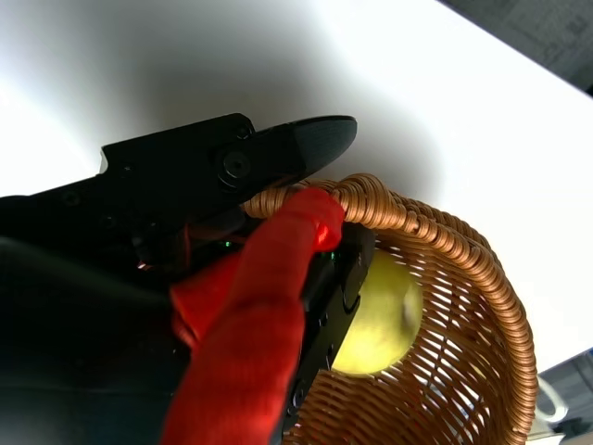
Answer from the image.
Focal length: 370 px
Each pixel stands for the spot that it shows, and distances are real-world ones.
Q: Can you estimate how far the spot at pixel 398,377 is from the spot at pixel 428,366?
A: 2.1 centimeters
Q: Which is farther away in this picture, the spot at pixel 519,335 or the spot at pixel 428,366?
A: The spot at pixel 428,366
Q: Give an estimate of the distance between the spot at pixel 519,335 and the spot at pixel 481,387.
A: 4.7 centimeters
